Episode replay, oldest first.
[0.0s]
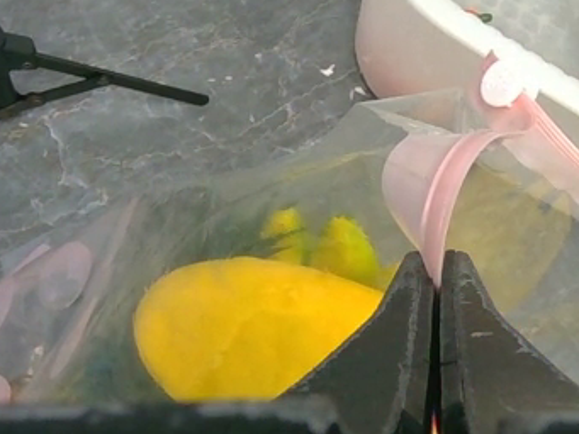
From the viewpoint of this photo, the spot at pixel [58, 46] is 475 millimeters away.
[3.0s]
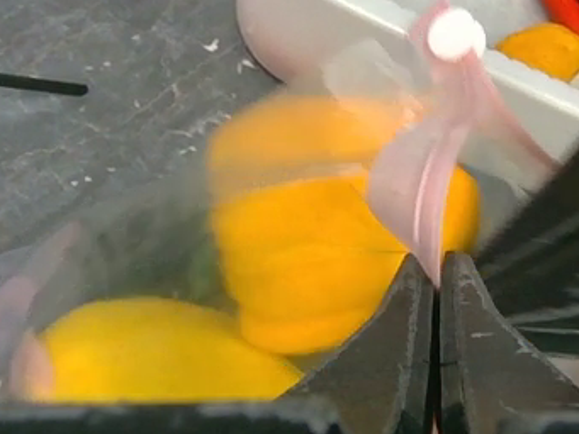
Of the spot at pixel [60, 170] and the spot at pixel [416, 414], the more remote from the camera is the spot at pixel [60, 170].
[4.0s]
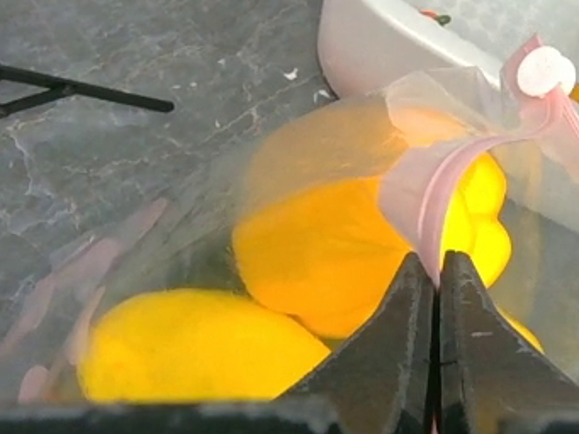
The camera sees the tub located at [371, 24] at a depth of 381 millimeters.
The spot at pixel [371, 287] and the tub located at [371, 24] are 197 millimeters apart.
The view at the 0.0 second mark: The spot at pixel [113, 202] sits 442 millimeters from the camera.
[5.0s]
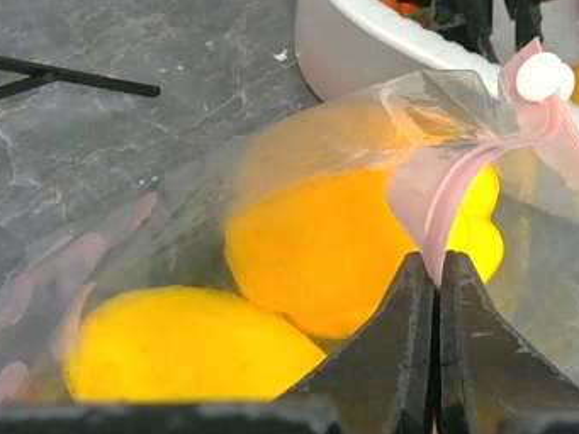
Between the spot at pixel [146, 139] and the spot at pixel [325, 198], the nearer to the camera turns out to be the spot at pixel [325, 198].
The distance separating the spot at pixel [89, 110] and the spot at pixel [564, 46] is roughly 335 millimeters.
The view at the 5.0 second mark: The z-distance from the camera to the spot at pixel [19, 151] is 448 millimeters.
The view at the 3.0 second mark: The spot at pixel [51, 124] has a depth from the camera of 457 millimeters.
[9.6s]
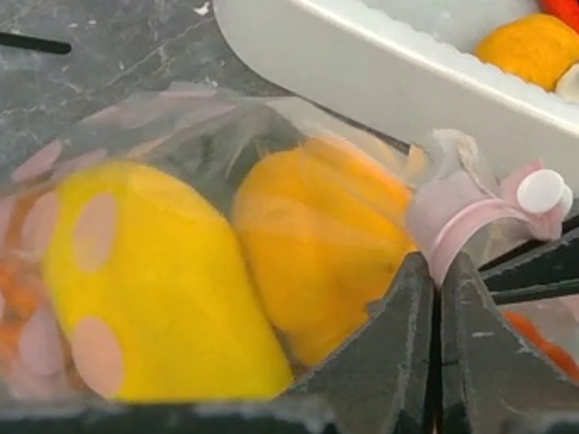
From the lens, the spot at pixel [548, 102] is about 330 millimeters away.
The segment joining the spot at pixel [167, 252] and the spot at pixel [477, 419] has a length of 191 millimeters.
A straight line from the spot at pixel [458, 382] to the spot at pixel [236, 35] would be 384 millimeters long.
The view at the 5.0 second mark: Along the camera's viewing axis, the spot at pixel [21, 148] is 449 millimeters out.
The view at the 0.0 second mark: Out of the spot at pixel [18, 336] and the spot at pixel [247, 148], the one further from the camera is the spot at pixel [247, 148].
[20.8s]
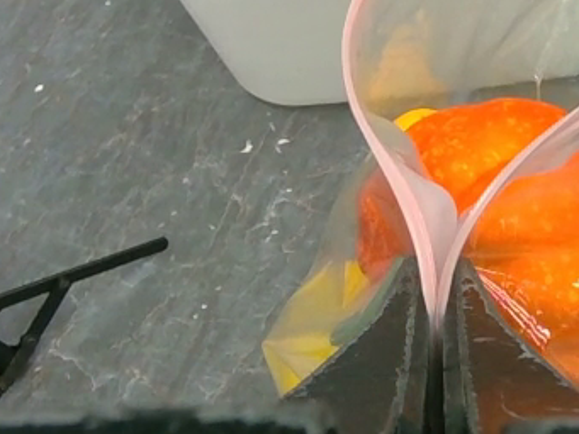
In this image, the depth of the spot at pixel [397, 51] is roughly 197 millimeters.
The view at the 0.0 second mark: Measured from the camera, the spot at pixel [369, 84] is 478 millimeters away.
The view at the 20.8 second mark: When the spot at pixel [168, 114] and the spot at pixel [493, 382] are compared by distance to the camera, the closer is the spot at pixel [493, 382].
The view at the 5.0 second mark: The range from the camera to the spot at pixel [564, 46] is 525 millimeters.
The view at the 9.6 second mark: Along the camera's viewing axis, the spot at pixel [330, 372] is 90 millimeters out.
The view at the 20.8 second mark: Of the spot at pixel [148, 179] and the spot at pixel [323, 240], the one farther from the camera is the spot at pixel [148, 179].
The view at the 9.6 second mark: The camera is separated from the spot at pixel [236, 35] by 442 millimeters.
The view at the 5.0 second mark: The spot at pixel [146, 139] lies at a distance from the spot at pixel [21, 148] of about 66 millimeters.
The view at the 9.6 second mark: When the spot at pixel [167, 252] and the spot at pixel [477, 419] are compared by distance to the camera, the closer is the spot at pixel [477, 419].
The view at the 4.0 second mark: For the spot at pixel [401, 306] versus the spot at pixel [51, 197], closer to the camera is the spot at pixel [401, 306].
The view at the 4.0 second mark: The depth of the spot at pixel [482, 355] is 90 millimeters.
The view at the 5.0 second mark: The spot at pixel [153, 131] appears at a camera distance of 463 millimeters.
